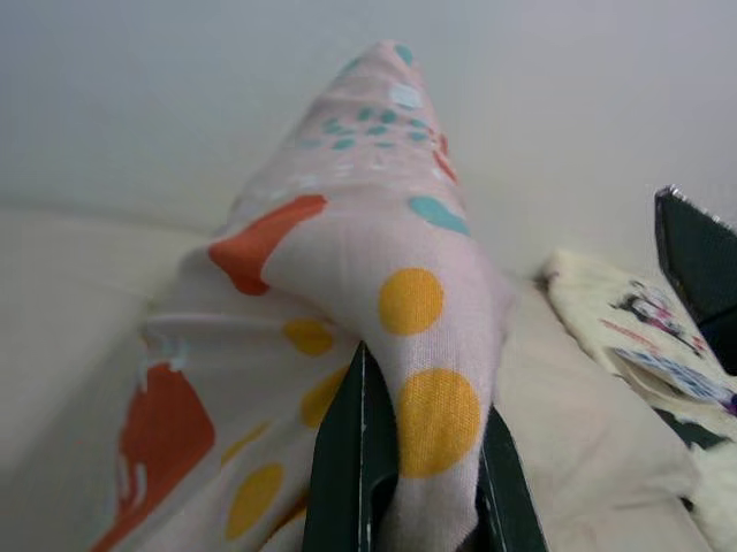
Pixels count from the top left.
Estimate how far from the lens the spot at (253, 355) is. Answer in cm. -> approximately 16 cm
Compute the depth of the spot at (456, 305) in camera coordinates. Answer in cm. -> approximately 8 cm
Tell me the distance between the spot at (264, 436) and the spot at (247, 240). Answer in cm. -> approximately 6 cm
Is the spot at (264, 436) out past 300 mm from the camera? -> no
